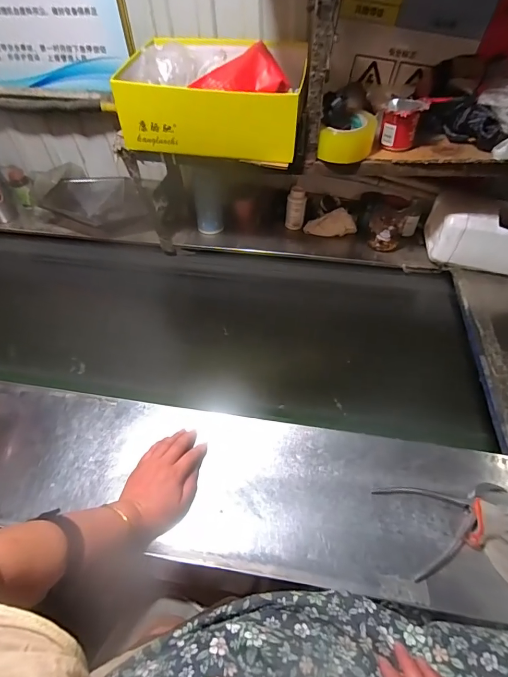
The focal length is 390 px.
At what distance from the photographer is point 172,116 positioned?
708 millimetres

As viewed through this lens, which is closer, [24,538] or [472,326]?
[24,538]

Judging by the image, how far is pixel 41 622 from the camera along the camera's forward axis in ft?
0.55

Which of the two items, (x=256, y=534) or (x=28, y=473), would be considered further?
(x=28, y=473)

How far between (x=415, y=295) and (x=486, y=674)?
66.0 centimetres

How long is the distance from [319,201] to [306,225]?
7.6cm

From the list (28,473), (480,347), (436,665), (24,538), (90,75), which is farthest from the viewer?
(90,75)

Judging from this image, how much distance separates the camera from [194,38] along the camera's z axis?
32.52 inches

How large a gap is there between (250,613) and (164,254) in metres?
0.83

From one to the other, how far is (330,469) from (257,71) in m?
0.73

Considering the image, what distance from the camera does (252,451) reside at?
2.018ft

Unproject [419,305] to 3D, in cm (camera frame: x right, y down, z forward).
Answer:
(36.7, -7.2, 85.5)

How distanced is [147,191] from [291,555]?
2.675 feet

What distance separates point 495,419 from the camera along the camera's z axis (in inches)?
26.13

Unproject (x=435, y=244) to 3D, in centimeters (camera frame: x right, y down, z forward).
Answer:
(42.6, -22.1, 90.2)

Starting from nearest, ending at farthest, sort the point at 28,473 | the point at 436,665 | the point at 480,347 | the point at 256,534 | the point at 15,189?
the point at 436,665, the point at 256,534, the point at 28,473, the point at 480,347, the point at 15,189

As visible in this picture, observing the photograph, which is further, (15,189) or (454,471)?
(15,189)

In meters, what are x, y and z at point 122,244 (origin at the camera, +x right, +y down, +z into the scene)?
(-0.360, -0.258, 1.054)

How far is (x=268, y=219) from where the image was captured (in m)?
1.03

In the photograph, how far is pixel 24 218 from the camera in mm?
1107

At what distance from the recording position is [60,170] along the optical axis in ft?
3.46

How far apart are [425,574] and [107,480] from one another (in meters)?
0.46

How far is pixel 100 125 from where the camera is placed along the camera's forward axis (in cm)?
106.0
